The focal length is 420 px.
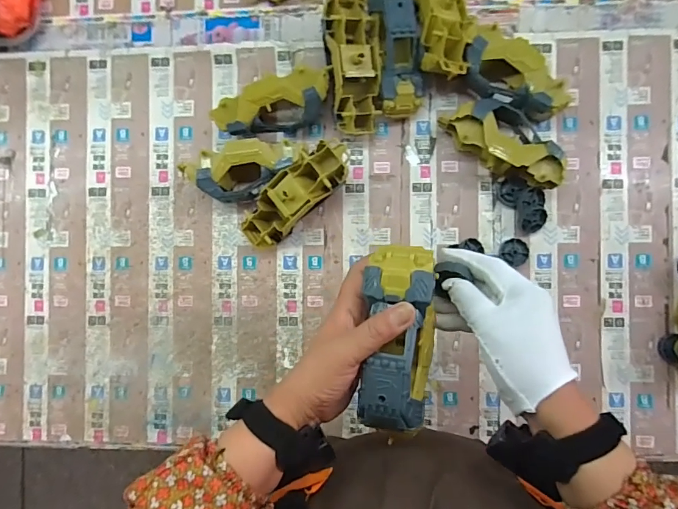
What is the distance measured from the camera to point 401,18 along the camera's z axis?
0.542 m

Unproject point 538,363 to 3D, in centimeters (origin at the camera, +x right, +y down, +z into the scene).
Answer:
(15.0, 8.2, 29.9)

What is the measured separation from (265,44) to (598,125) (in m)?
0.481

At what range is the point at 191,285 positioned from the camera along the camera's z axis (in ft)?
2.047

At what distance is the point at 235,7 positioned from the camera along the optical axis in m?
0.656

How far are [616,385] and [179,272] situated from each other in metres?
0.633

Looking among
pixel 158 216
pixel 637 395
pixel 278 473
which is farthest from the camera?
pixel 158 216

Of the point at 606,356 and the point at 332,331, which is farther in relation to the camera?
the point at 606,356

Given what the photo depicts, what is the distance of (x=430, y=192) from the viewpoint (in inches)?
23.36

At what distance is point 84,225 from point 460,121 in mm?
561

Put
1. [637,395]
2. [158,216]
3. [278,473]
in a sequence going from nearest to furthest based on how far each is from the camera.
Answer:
[278,473]
[637,395]
[158,216]

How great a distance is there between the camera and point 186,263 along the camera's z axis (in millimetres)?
628

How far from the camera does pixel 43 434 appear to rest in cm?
63.2

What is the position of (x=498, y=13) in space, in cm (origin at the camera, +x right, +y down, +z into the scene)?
(22.5, -33.4, 60.1)

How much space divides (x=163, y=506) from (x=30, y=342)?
0.497 metres

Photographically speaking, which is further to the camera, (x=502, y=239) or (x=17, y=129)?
(x=17, y=129)

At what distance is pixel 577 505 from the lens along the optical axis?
286 millimetres

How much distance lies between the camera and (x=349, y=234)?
1.974 feet

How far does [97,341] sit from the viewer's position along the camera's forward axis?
2.082 ft

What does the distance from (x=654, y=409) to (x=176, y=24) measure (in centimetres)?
86.6

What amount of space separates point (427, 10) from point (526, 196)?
26.5 centimetres

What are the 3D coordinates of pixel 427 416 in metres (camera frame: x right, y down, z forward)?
(0.126, 0.228, 0.564)

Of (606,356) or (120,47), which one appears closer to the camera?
(606,356)
